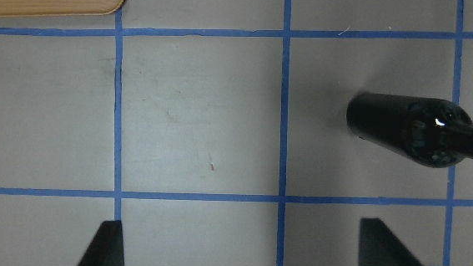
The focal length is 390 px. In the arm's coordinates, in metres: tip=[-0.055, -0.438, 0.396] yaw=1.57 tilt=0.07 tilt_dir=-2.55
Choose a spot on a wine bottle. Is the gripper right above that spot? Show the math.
Wine bottle: pixel (429, 130)
Spot straight below the gripper: (228, 116)
Offset right in the image: about 0.190 m
Offset up in the image: about 0.008 m, ignoring height (the point only appears below the landing spot because of the viewpoint)
Image right, in the arm's axes = (cos(yaw), sin(yaw)) = (cos(1.57), sin(1.57)) = (0.001, 1.000)
Image up, in the arm's axes = (-sin(yaw), cos(yaw)) = (-1.000, 0.001)
Move = offset right * image right + offset up * image up = 0.190 * (0.001, 1.000) + 0.008 * (-1.000, 0.001) = (-0.008, 0.190) m
Target = tip + move = (-0.055, -0.438) + (-0.008, 0.190) = (-0.063, -0.248) m
Length of the move = sqrt((-0.008)^2 + 0.190^2) = 0.190 m
Lined up (within 0.02 m)? 0.190 >= 0.02, so no
